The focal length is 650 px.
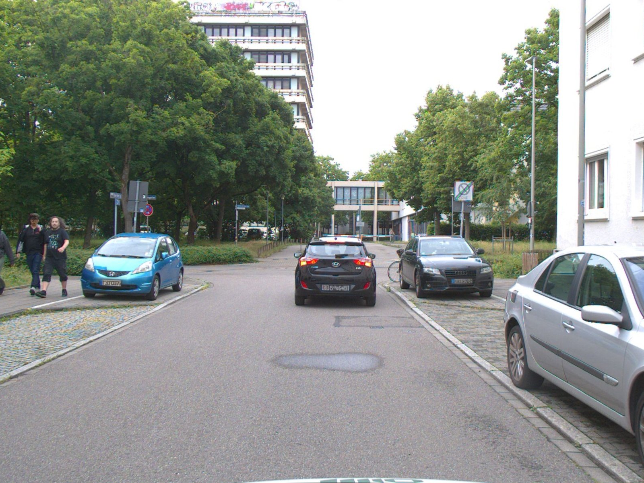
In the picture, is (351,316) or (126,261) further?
(126,261)

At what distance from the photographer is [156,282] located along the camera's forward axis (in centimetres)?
1559

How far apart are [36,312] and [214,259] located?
20.7 metres

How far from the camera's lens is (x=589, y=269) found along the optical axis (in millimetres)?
5568

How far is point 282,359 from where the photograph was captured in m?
8.01

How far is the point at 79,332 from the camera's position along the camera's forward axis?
11.0 m

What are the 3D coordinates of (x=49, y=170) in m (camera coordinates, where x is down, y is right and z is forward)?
(-4.01, -16.18, 38.95)

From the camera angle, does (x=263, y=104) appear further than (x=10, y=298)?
Yes

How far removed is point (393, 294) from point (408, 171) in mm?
44916

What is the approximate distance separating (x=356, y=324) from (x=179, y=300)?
6.28m

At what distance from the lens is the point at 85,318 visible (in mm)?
12328

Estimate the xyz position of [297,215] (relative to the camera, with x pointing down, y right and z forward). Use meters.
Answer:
(-2.50, -2.49, 65.93)

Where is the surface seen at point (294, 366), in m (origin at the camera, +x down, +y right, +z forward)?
(1.39, -0.32, 7.62)

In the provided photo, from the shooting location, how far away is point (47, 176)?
3613 centimetres

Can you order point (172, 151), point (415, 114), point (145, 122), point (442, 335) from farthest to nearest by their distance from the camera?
point (415, 114)
point (172, 151)
point (145, 122)
point (442, 335)

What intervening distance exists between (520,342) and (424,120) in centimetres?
5299

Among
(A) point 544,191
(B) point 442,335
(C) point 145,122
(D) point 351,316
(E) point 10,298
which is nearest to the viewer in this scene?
(B) point 442,335

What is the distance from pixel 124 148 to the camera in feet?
114

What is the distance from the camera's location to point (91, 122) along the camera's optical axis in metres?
35.5

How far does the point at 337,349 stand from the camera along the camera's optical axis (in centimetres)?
872

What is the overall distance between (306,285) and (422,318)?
2792 millimetres

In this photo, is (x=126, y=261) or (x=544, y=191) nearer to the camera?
(x=126, y=261)

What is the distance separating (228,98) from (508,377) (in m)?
35.9
